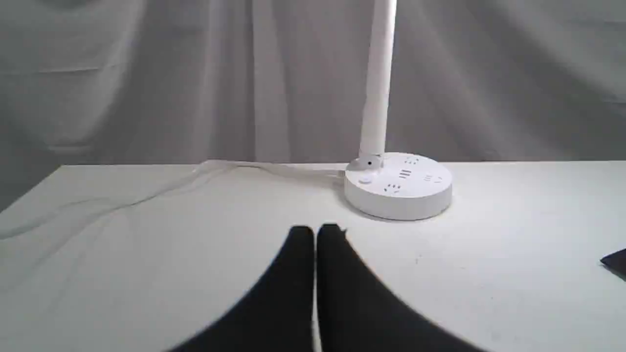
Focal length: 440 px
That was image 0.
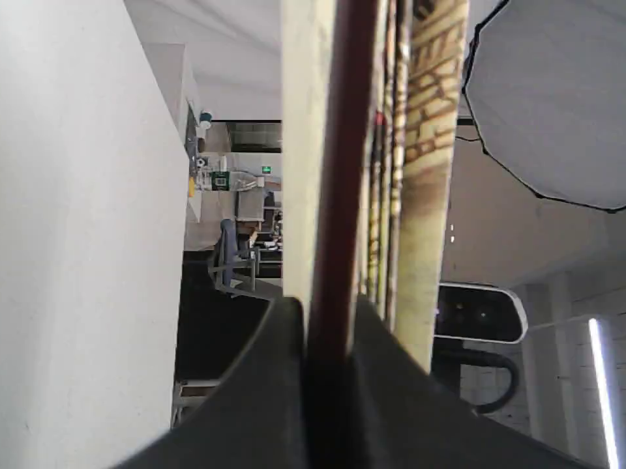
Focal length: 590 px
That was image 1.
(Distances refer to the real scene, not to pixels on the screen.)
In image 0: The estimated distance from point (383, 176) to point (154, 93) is 4 ft.
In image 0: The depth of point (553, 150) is 5 ft.
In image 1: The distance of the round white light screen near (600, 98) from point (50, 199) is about 6 ft.
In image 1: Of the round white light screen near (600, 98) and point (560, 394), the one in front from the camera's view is the round white light screen near (600, 98).
